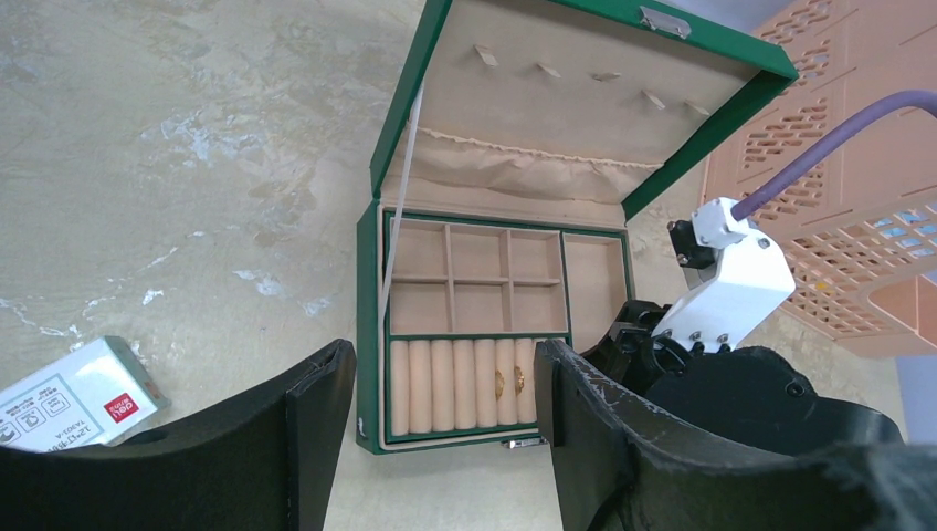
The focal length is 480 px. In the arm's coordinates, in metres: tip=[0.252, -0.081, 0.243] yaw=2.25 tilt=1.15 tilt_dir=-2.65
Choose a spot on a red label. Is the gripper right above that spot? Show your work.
Red label: at (122, 408)
Where the gripper would land: (338, 382)
Error right in the picture ~ -0.124 m
Error up in the picture ~ -0.020 m
Picture right, in the arm's axes = (cos(yaw), sin(yaw)) = (cos(2.25), sin(2.25)) = (-0.628, 0.778)
Picture up, in the arm's axes = (-sin(yaw), cos(yaw)) = (-0.778, -0.628)
Move = error right * picture right + error up * picture up = -0.124 * (-0.628, 0.778) + (-0.020) * (-0.778, -0.628) = (0.093, -0.084) m
Goal = tip + move = (0.252, -0.081) + (0.093, -0.084) = (0.345, -0.165) m
Distance to move = sqrt(0.093**2 + (-0.084)**2) = 0.125 m
Lined up (within 0.02 m)? 0.125 >= 0.02, so no
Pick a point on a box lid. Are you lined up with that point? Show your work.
Box lid: at (603, 89)
Where the gripper would land: (338, 382)
Error right in the picture ~ 0.122 m
Error up in the picture ~ 0.174 m
Picture right, in the arm's axes = (cos(yaw), sin(yaw)) = (cos(2.25), sin(2.25)) = (-0.628, 0.778)
Picture up, in the arm's axes = (-sin(yaw), cos(yaw)) = (-0.778, -0.628)
Move = error right * picture right + error up * picture up = 0.122 * (-0.628, 0.778) + 0.174 * (-0.778, -0.628) = (-0.212, -0.014) m
Goal = tip + move = (0.252, -0.081) + (-0.212, -0.014) = (0.040, -0.095) m
Distance to move = sqrt((-0.212)**2 + (-0.014)**2) = 0.212 m
Lined up (within 0.02 m)? 0.212 >= 0.02, so no
